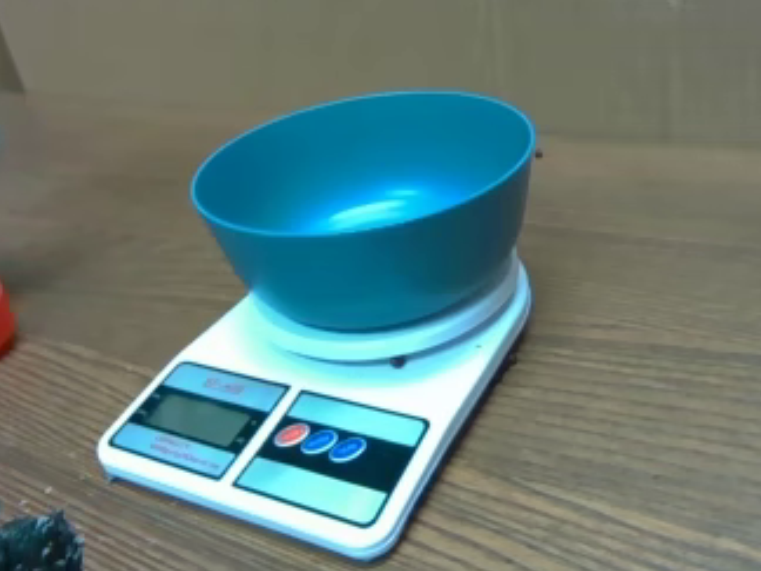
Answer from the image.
Query: Would the display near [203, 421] be left of centre in a horizontally flipped copy of this image?
Result: No.
Query: Suppose the left side of the image were blacked out. Would the display be hidden?
Result: Yes.
